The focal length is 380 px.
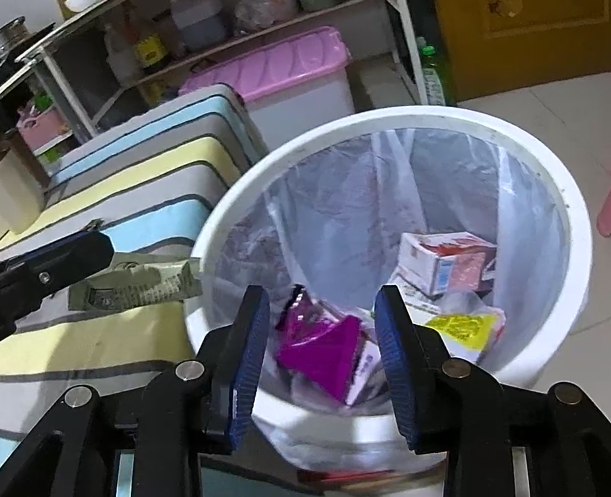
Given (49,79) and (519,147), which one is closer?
(519,147)

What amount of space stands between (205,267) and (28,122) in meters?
1.162

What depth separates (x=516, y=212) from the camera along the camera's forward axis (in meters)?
0.232

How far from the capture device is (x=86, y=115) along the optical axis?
39.74 inches

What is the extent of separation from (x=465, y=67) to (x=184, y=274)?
1.149m

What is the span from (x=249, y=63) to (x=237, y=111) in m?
0.691

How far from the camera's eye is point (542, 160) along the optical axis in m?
0.194

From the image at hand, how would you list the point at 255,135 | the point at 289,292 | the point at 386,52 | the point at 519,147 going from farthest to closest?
1. the point at 386,52
2. the point at 255,135
3. the point at 289,292
4. the point at 519,147

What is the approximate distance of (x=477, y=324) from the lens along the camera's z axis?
0.213 metres

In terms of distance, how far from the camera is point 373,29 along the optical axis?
1.226 meters

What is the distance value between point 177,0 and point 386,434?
131.3 centimetres

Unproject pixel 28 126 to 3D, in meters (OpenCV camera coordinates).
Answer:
(-0.912, -0.363, 0.950)

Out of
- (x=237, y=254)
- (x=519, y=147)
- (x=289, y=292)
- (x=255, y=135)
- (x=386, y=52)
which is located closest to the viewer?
(x=519, y=147)

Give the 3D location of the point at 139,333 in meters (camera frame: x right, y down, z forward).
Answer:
(-0.108, 0.058, 0.228)

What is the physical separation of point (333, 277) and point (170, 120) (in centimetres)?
29.3

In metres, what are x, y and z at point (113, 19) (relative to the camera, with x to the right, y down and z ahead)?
(-0.684, -0.768, 1.019)

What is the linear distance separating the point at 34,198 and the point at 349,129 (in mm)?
427

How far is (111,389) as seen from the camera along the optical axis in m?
0.204

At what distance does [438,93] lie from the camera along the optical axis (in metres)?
0.996

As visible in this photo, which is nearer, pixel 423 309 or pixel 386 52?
pixel 423 309

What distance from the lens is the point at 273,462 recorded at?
290 mm

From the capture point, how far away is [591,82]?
0.963 meters

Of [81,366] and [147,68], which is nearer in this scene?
[81,366]
